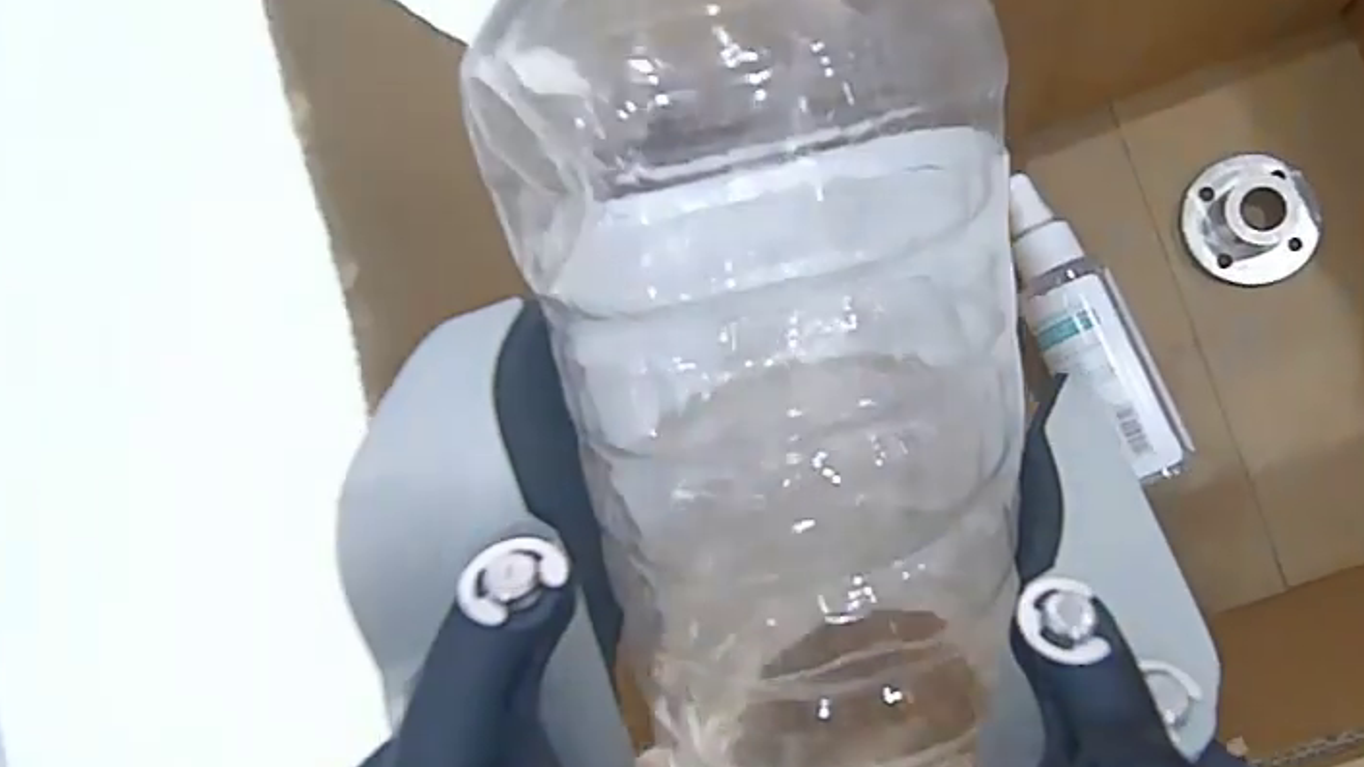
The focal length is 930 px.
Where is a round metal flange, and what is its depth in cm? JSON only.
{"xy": [1249, 225], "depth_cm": 39.1}
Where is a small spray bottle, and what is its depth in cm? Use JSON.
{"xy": [1094, 335], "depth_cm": 38.2}
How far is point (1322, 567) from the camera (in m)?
0.381
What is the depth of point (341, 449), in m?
0.451
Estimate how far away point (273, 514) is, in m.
0.453
